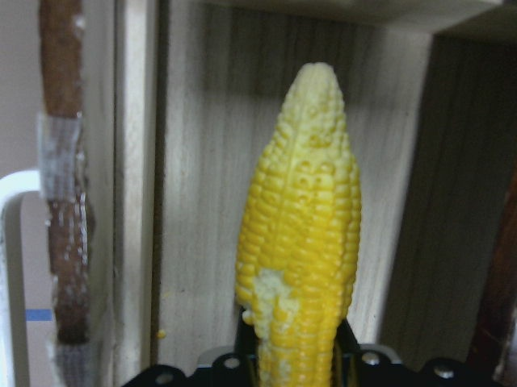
What side-to-side motion aligns the claw with the white handle?
(A) 93 millimetres right
(B) 93 millimetres left
-> (B)
Seen from my wrist camera, is the white handle above or below my line, and how far?
(A) 65 millimetres down
(B) 65 millimetres up
-> (B)
Along the viewing direction, how far away is the white handle?
(A) 63 millimetres
(B) 256 millimetres
(C) 514 millimetres
(D) 127 millimetres
-> (D)
